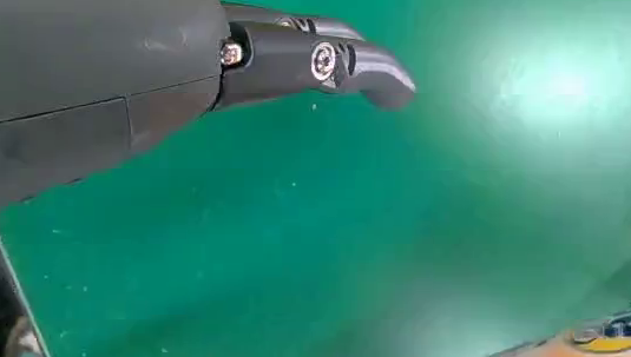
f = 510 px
The point at (290,145) has a depth from the camera of 11 inches.
The depth of the point at (261,189) is 11 inches.
The range from the camera to the point at (337,223) is 13 inches.
From the lens, the point at (286,223) is about 12 inches away.
In this photo, of the point at (152,159) and the point at (291,311), the more distant one is the point at (291,311).
The estimated depth of the point at (264,113) from the camera is 10 inches.
Going straight from the point at (291,311) to the point at (290,145) covers 4 inches.
